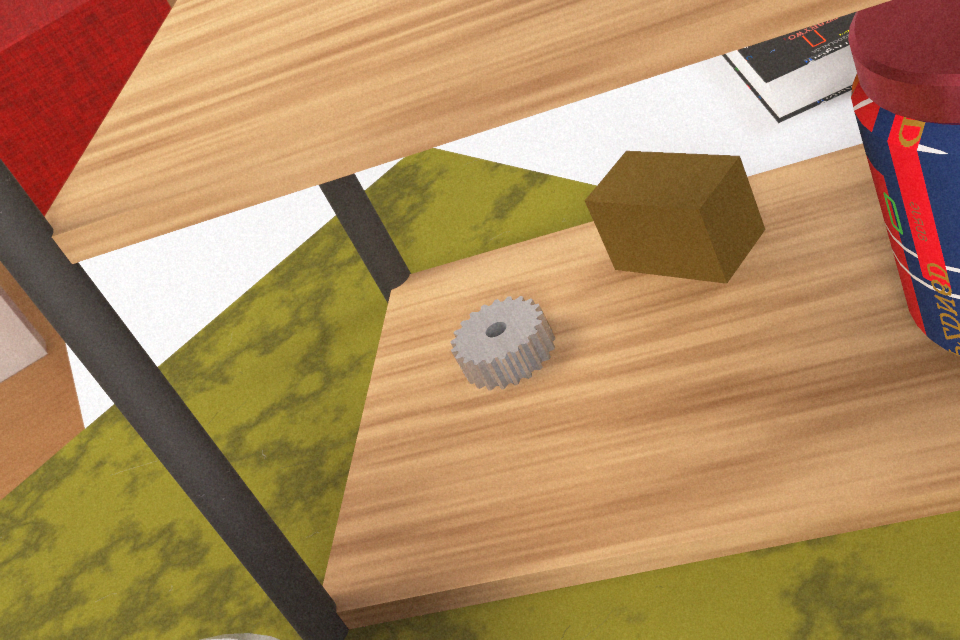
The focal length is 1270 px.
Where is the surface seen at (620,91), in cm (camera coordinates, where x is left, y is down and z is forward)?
(-6.6, -10.7, 59.6)

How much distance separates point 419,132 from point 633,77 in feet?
0.161

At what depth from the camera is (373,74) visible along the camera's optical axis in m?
0.308

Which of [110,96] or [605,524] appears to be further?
[110,96]

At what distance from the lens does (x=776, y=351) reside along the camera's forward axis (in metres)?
0.407

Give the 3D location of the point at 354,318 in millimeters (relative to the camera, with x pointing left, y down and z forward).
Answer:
(53, -1, 541)

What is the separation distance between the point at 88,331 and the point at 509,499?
0.483 feet

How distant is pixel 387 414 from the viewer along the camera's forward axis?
465 millimetres

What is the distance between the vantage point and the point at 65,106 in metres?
2.233

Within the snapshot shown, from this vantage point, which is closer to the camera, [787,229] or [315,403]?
[787,229]

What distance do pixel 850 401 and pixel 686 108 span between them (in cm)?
21.8

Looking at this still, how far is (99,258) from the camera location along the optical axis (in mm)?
690

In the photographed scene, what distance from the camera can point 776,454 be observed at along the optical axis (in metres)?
0.374

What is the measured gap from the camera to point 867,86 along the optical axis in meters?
0.332

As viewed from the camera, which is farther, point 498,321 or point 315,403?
point 315,403

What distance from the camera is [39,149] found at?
2.249 metres

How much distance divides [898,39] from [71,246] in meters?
0.215
